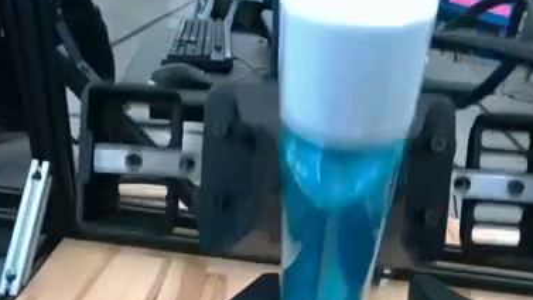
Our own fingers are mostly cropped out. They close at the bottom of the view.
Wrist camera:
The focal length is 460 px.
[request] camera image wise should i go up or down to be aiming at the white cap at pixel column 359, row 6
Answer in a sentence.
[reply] To point right at the white cap at pixel column 359, row 6, the image-frame shift for the gripper is up.
